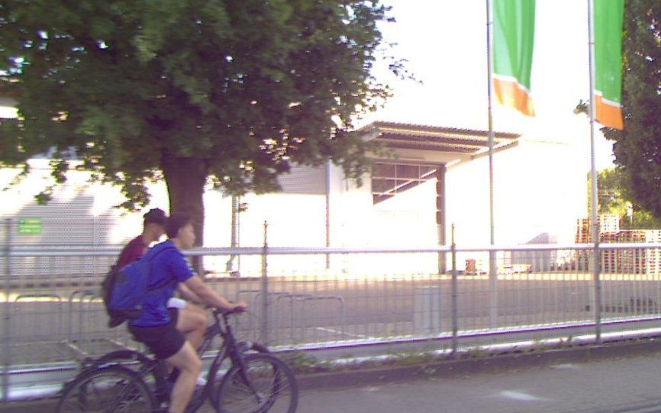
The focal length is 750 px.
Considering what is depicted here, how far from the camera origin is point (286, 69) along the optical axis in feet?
27.5

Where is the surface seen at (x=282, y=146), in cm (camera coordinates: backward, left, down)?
(-923, 58, -70)

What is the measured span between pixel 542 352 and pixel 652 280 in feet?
9.63

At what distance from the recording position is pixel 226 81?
7832mm

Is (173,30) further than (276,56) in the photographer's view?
No

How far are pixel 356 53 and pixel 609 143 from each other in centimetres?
1226

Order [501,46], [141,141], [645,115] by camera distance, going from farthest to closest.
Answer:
[645,115] > [501,46] > [141,141]

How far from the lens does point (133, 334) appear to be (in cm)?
586

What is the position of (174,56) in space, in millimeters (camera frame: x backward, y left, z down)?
(-6964, 1411, -1313)

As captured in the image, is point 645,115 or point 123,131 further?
point 645,115

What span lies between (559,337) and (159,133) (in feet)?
19.4

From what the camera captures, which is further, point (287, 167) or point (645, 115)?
point (645, 115)

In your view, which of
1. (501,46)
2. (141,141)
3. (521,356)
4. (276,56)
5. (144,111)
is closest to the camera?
(276,56)

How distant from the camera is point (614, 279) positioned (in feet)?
34.9

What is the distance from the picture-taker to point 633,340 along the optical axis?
34.1 ft

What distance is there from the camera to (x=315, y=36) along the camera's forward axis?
8.11 meters

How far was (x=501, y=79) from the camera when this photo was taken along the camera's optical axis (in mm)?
10753

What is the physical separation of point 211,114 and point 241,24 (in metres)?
0.99

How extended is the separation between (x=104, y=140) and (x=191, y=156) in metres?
1.70

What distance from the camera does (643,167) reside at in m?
16.6

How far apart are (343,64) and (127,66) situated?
7.16 feet

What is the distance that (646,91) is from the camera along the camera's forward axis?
15449 millimetres

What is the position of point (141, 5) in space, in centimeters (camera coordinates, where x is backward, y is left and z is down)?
(-622, 152, -157)
